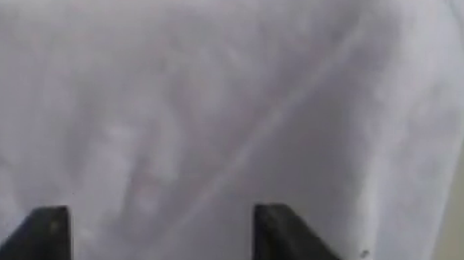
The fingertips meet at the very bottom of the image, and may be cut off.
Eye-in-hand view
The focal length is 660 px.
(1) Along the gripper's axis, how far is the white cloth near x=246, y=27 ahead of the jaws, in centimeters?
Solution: That'd be 10.8 centimeters.
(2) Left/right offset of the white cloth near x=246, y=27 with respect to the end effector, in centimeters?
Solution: 2.8 centimeters to the right, approximately.
